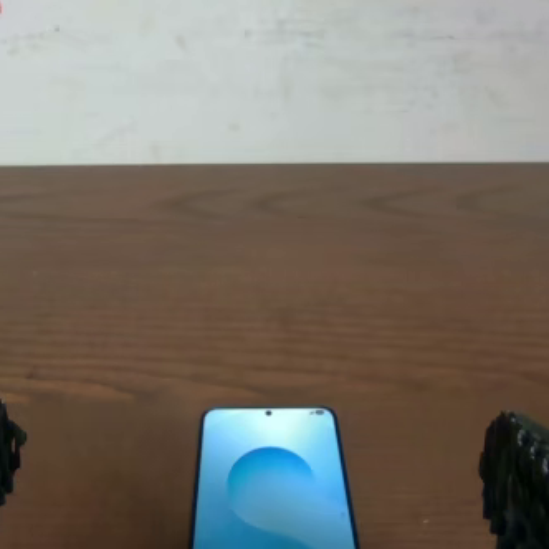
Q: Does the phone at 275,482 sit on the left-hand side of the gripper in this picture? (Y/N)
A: N
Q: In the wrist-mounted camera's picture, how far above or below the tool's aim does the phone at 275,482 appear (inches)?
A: Jog 5.7 inches down.
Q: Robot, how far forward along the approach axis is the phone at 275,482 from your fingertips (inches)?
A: Roughly 4.6 inches.
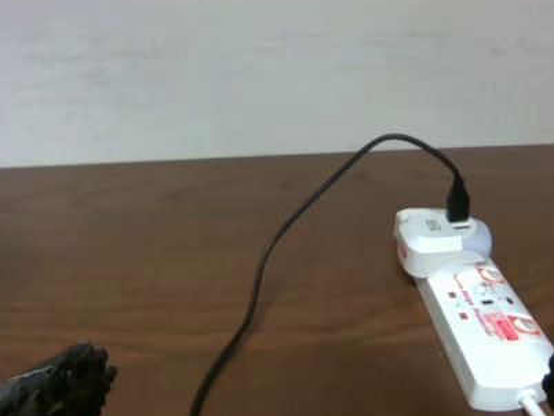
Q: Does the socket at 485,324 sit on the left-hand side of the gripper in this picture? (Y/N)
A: N
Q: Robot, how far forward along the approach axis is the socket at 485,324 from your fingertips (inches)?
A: Roughly 6.6 inches.
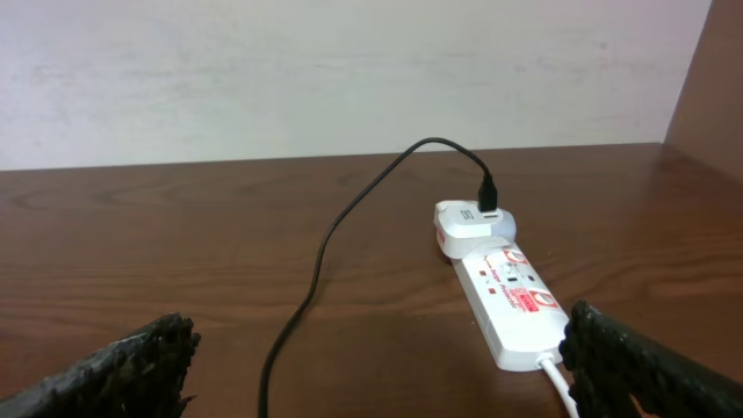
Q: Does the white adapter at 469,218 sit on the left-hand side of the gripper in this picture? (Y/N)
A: N
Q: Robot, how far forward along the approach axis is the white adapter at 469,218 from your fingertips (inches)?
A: Roughly 9.9 inches.
